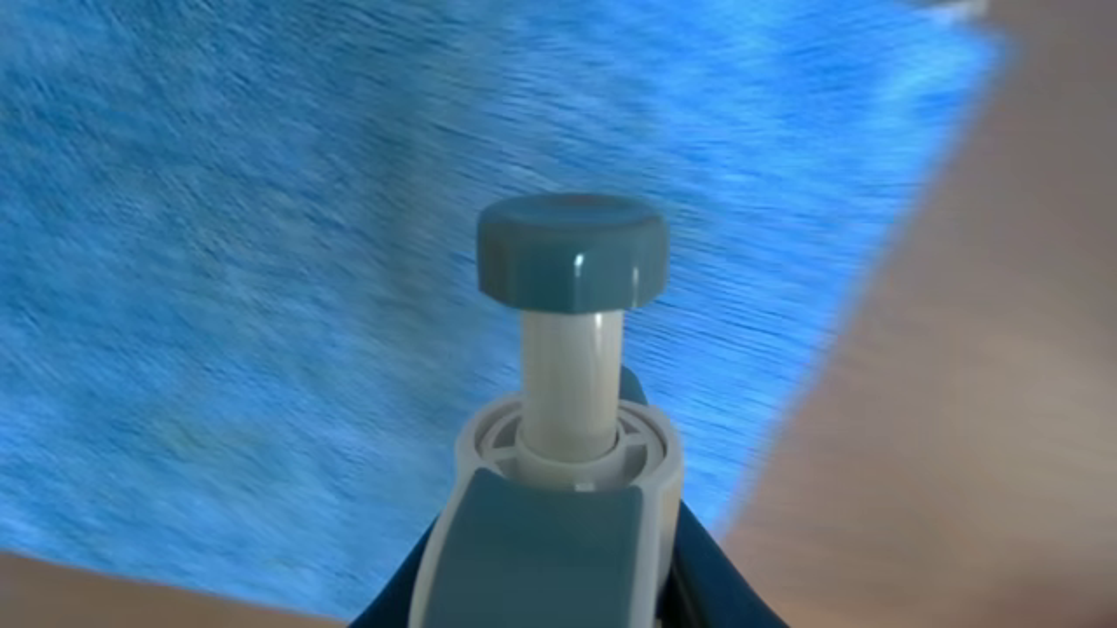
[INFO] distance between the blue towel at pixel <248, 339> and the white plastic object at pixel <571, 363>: 17.1 centimeters
